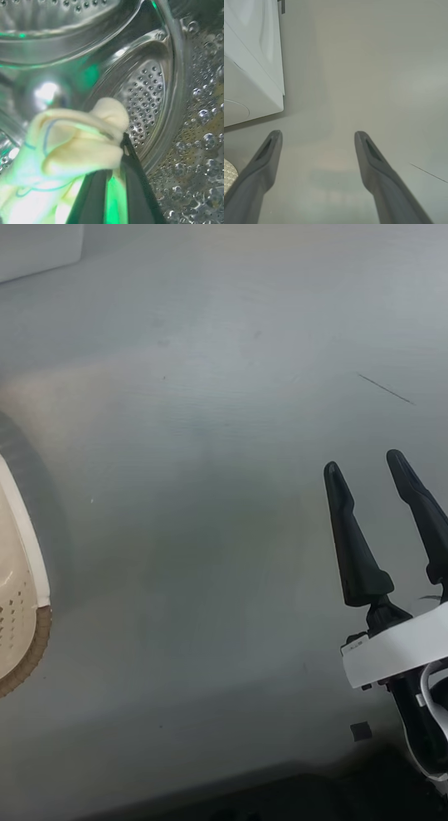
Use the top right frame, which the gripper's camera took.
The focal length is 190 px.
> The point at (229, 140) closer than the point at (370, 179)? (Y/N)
N
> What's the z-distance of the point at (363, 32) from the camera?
approx. 484mm
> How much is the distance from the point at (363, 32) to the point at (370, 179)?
approx. 462mm
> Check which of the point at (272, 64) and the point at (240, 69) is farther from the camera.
the point at (272, 64)
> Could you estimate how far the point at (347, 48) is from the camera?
approx. 470mm
